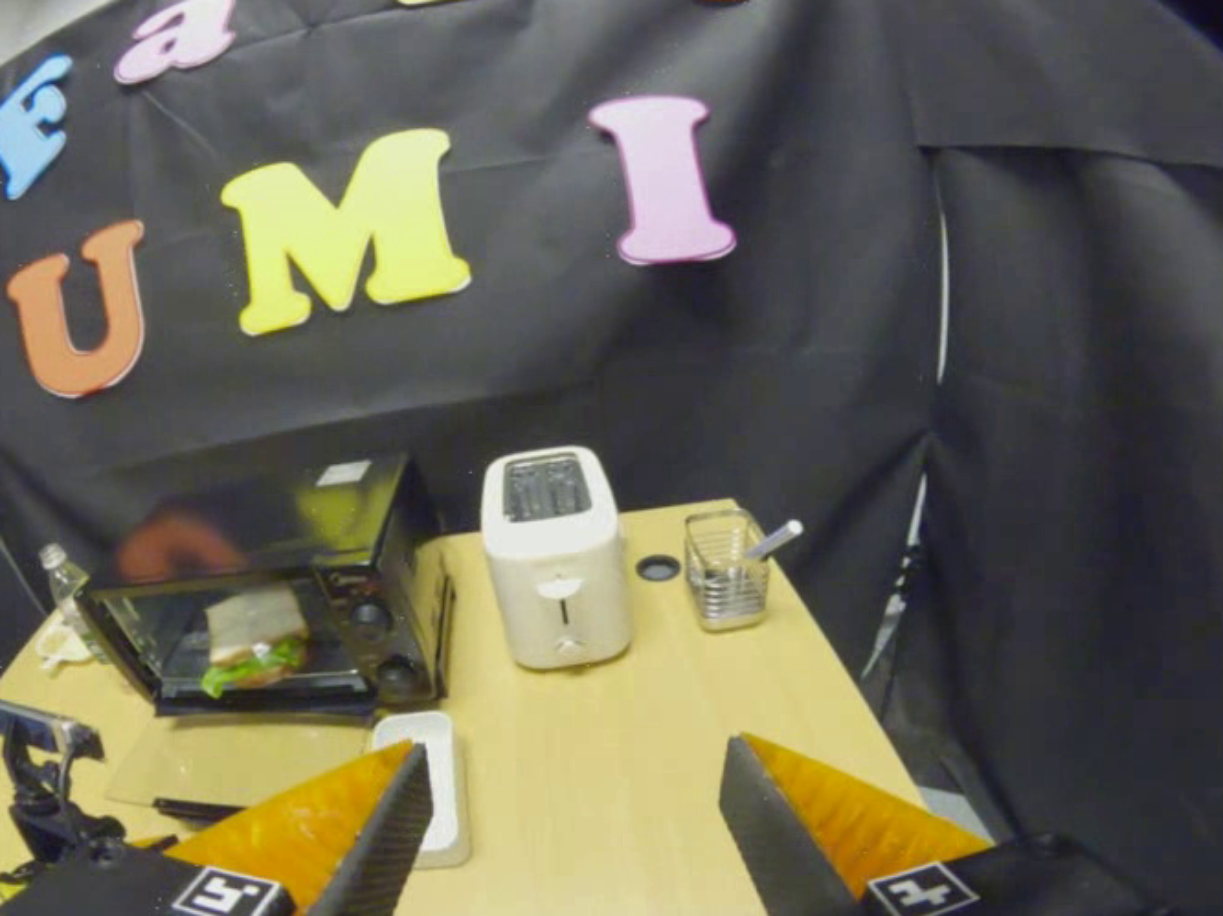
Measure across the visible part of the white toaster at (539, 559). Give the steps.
Actual span ≈ 12.4 cm
Opposite edges: (491, 568), (623, 546)
Span in the image = √((623 − 491)² + (568 − 546)²) = 134 px
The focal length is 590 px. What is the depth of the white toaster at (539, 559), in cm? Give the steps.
Distance = focal length × actual span / span in the image = 590 × 12.4 / 134 = 54.6 cm
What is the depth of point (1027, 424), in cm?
64.5
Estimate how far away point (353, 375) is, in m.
0.827
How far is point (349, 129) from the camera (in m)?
0.643
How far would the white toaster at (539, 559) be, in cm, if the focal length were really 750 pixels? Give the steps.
Distance = focal length × actual span / span in the image = 750 × 12.4 / 134 = 69.4 cm
